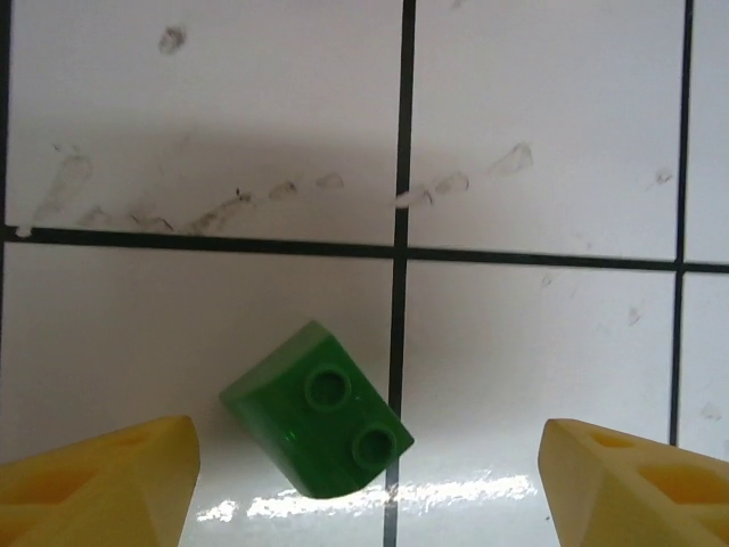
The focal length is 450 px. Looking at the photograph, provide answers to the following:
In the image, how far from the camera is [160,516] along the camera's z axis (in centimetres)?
7.9

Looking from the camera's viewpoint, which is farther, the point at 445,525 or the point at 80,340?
the point at 445,525

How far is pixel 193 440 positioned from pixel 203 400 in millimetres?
22

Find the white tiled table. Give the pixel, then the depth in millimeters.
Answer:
(547, 114), 139 millimeters

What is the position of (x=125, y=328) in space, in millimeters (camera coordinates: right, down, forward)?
(-59, 13, 111)

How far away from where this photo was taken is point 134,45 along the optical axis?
11.1 centimetres

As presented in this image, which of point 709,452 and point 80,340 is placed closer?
point 80,340

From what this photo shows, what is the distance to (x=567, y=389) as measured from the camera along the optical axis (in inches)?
5.57

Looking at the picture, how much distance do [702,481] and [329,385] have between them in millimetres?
64

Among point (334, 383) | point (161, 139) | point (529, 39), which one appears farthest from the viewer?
point (529, 39)

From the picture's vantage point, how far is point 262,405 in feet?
0.302

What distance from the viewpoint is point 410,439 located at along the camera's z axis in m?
0.098

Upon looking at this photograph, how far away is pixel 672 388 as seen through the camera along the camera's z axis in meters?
0.151

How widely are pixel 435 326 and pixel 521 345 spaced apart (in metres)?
0.029

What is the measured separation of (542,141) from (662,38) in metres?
0.059

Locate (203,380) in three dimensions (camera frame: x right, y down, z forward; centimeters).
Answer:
(-4.1, 2.7, 11.6)

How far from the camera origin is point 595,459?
0.241ft

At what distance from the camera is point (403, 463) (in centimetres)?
12.9

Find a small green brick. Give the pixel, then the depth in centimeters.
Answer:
(317, 424), 9.2 centimeters
